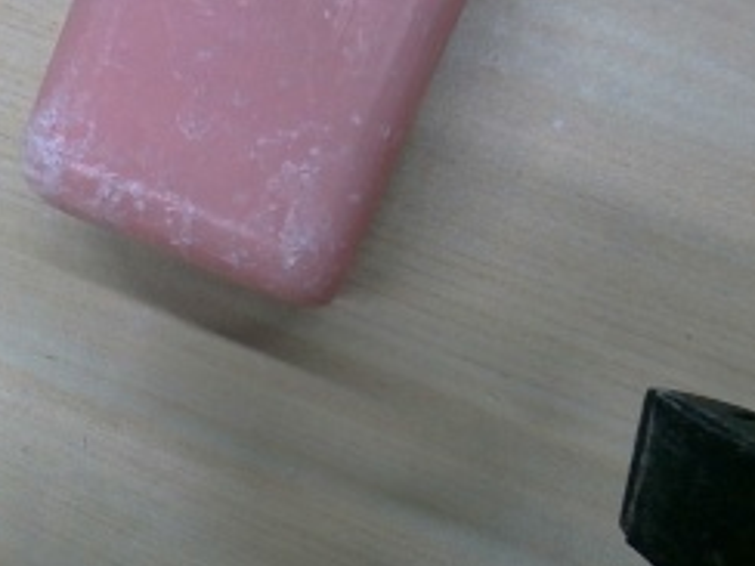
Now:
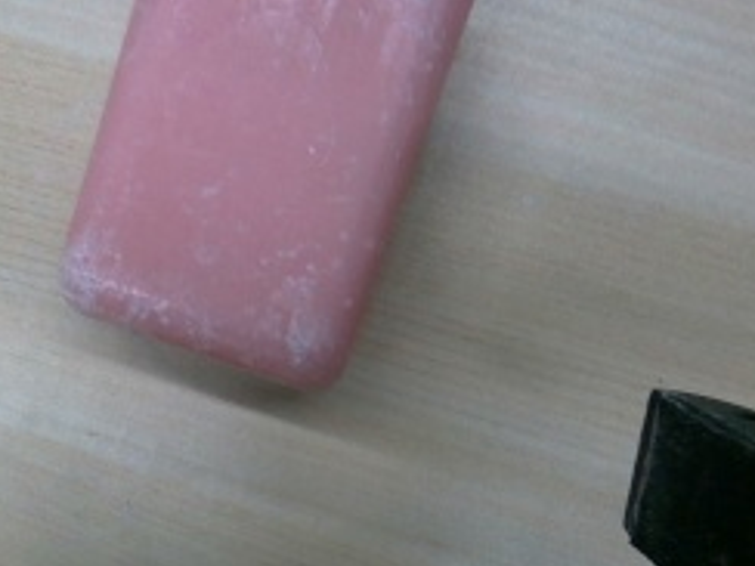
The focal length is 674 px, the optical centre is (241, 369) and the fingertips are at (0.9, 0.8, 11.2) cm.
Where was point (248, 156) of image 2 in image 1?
[253, 16]
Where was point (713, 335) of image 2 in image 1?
[750, 289]
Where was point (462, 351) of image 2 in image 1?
[471, 288]
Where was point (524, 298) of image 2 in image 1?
[545, 234]
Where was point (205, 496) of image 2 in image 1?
[172, 435]
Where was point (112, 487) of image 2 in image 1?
[68, 418]
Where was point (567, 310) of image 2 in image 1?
[592, 251]
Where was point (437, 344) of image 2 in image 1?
[444, 279]
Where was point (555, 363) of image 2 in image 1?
[574, 310]
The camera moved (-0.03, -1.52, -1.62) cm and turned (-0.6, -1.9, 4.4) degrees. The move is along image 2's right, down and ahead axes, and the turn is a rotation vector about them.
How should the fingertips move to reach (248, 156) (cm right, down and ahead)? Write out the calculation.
In image 1: (253, 16)
Lens distortion: small
Corrected for the turn = (253, 16) rotated by (0.6, 1.9, -4.4) degrees = (248, 6)
Disparity in y = 6 - 156 = -150 px
Pixels from centre = 6 - 369 = -363 px
Depth = (focal length * move down - pixels from centre * move ahead) / disparity = (674 * (-1.52) - (-363) * (-1.62)) / (-150) = (-1024.48 - 588.06) / (-150) = -1612.54 / (-150) = 10.8 cm
Right of the camera = (x - centre x) * depth / focal length = (248 - 241) * 10.8 / 674 = 0.1 cm
Down from the camera = (y - centre y) * depth / focal length = (156 - 369) * 10.8 / 674 = -3.4 cm
Offset = (right, down, depth) - fingertips = (0.1, -3.4, 10.8) - (0.9, 0.8, 11.2) = (-0.8, -4.2, -0.4) cm
Between the fingers? no
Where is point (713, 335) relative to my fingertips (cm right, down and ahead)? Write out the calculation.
In image 1: (750, 289)
Lens distortion: small
Corrected for the turn = (750, 289) rotated by (0.6, 1.9, -4.4) degrees = (779, 239)
Disparity in y = 239 - 335 = -96 px
Pixels from centre = 239 - 369 = -130 px
Depth = (focal length * move down - pixels from centre * move ahead) / disparity = (674 * (-1.52) - (-130) * (-1.62)) / (-96) = (-1024.48 - 210.6) / (-96) = -1235.08 / (-96) = 12.9 cm
Right of the camera = (x - centre x) * depth / focal length = (713 - 241) * 12.9 / 674 = 9.0 cm
Down from the camera = (y - centre y) * depth / focal length = (335 - 369) * 12.9 / 674 = -0.7 cm
Offset = (right, down, depth) - fingertips = (9.0, -0.7, 12.9) - (0.9, 0.8, 11.2) = (8.1, -1.5, 1.7) cm
Between the fingers? no
